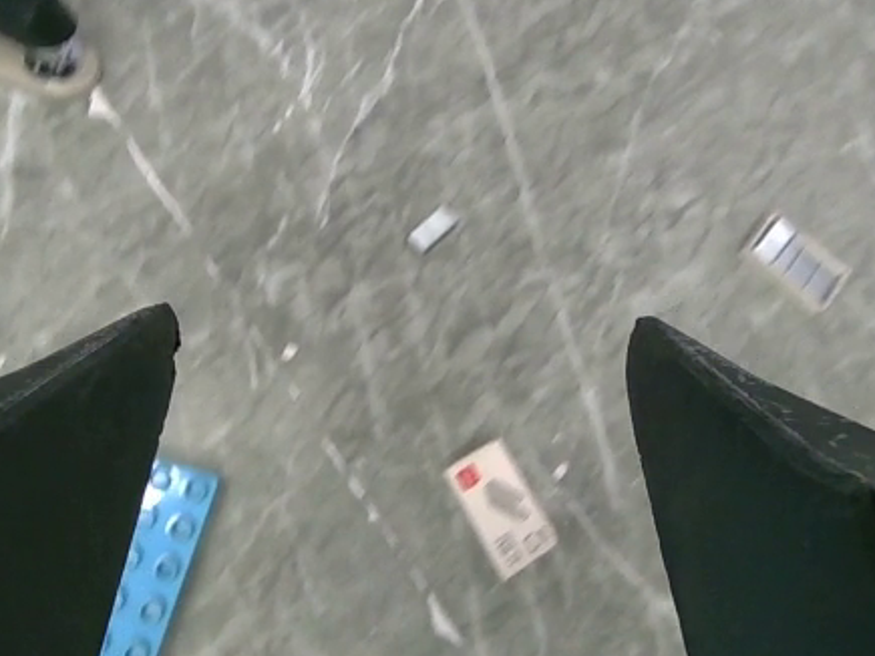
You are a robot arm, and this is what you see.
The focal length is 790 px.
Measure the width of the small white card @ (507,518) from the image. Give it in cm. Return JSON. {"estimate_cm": 3.0}
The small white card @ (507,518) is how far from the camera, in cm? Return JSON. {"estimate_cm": 35.2}
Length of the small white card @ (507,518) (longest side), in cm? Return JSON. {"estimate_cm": 5.3}
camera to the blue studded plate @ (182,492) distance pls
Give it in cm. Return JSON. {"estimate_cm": 32.8}
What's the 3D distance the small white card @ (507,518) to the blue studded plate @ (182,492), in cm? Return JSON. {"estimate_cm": 14.2}
